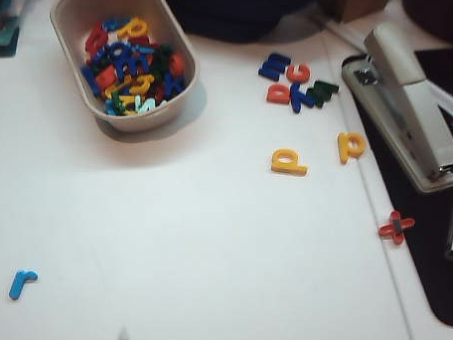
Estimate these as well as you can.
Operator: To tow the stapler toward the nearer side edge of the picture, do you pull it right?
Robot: Yes
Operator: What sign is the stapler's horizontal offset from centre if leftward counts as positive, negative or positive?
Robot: Negative
